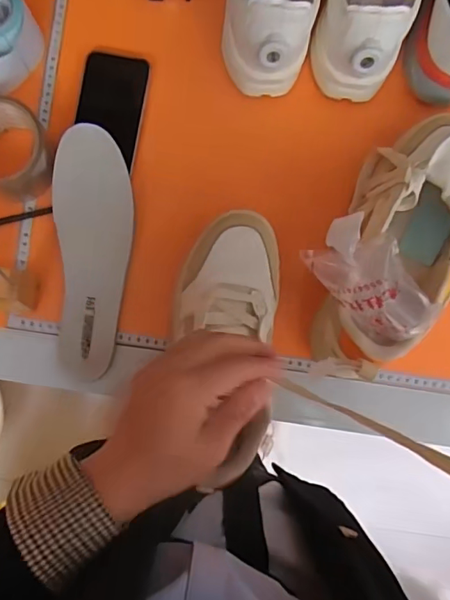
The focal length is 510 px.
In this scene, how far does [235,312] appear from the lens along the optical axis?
1.588 ft

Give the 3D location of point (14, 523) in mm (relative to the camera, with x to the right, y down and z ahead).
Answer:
(-126, 134, 288)

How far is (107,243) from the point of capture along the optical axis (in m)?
0.545

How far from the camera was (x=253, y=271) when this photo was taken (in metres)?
0.503

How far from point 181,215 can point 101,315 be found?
0.471ft

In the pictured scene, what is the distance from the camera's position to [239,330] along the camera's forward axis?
0.479 m

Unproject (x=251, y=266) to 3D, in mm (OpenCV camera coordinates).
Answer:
(25, -32, 504)

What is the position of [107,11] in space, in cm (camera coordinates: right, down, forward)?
(-13.1, -31.8, 58.0)

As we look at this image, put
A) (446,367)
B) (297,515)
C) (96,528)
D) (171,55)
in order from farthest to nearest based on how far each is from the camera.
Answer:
1. (446,367)
2. (171,55)
3. (297,515)
4. (96,528)

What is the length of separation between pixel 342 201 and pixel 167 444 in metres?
0.379

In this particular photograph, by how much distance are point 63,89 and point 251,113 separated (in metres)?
0.211

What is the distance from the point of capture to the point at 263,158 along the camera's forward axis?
58.5 centimetres

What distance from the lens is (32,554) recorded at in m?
0.277

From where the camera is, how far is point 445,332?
83.3 cm

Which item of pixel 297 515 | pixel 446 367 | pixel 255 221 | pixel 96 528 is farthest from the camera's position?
pixel 446 367

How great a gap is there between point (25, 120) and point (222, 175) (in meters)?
0.217

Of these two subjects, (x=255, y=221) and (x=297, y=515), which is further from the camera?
(x=255, y=221)

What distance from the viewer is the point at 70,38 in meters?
0.576

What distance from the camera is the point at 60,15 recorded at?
1.895 ft

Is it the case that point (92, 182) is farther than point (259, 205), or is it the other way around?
point (259, 205)

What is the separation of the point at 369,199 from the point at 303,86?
0.153 meters

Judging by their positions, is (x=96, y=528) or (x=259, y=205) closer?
(x=96, y=528)

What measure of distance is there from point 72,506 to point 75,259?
31.3cm
